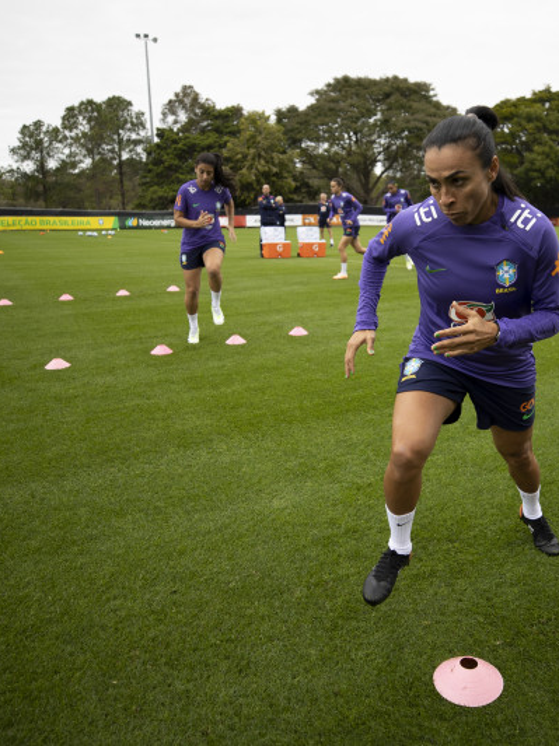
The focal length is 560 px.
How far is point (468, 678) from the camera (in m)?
2.162
